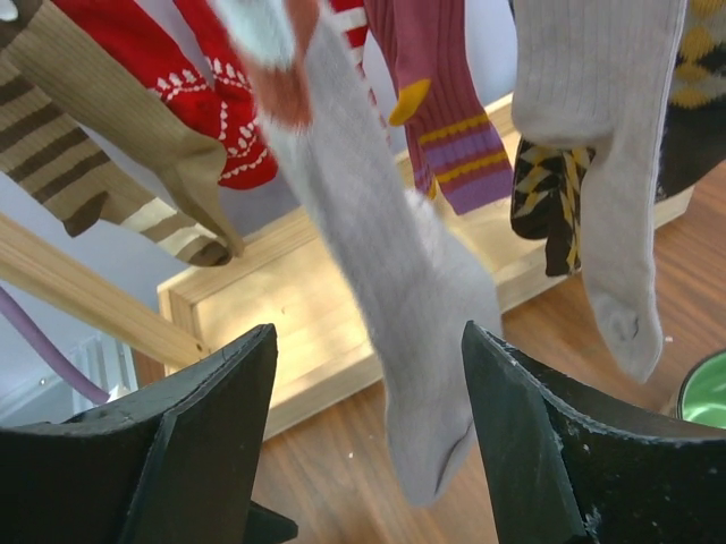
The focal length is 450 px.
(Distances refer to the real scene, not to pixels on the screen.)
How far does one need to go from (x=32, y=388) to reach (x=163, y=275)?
234 mm

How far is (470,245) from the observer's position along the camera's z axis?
1.681 feet

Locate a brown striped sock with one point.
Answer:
(102, 149)

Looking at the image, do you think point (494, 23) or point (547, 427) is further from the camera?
point (494, 23)

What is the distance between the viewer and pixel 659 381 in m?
0.38

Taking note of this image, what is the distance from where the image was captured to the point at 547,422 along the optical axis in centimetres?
7.7

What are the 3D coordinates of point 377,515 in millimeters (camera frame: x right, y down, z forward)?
(4, 208, 390)

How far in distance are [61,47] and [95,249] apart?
25.0 cm

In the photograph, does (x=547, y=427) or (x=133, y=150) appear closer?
(x=547, y=427)

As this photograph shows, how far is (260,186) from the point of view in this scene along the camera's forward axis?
1.681 ft

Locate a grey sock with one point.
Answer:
(397,285)

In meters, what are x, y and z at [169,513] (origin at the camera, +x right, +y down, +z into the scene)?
(-0.033, 0.039, 0.073)

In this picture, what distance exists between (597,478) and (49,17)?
1.539ft

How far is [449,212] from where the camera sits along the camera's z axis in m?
0.54

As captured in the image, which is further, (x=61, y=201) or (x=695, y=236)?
(x=695, y=236)

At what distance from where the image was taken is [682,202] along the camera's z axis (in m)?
0.44

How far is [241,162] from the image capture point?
0.47 m

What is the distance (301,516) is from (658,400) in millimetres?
330

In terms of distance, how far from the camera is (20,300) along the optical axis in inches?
21.25

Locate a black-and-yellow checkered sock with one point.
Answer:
(546, 204)
